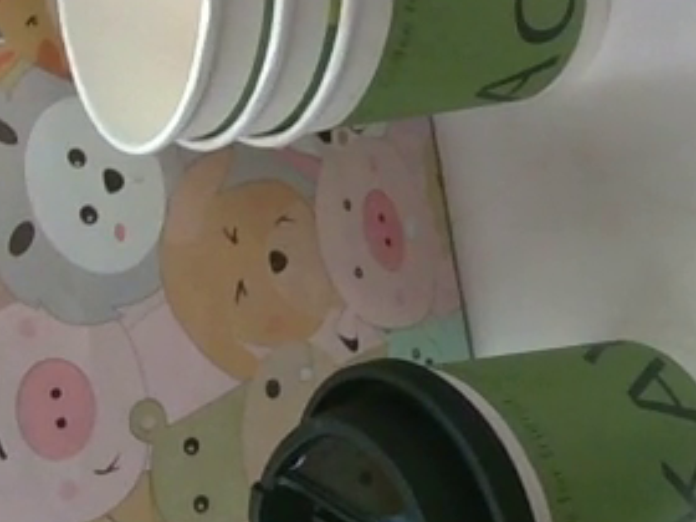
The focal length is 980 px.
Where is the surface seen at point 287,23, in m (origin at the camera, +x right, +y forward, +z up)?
(-0.013, 0.222, 0.053)

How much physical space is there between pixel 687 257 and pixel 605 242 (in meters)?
0.032

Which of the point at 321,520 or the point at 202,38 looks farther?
the point at 321,520

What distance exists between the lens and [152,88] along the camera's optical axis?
273 millimetres

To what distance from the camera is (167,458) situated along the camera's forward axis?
11.64 inches

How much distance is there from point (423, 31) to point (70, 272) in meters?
0.117

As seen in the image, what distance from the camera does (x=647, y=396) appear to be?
0.257 metres

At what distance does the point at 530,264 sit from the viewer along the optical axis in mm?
342

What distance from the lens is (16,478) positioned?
0.272 metres

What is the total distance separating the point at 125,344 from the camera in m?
0.289

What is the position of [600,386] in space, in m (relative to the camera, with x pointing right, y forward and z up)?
(0.066, 0.251, -0.033)

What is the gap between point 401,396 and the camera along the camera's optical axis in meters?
0.231

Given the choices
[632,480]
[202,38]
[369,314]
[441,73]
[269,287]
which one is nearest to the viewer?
[202,38]

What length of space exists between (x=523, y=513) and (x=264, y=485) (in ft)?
0.238

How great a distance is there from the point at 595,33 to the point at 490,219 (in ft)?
0.276

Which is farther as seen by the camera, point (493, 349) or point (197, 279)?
point (493, 349)

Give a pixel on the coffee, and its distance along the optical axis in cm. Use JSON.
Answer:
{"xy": [490, 515], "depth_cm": 21.0}

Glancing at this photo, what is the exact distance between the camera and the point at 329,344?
327 mm
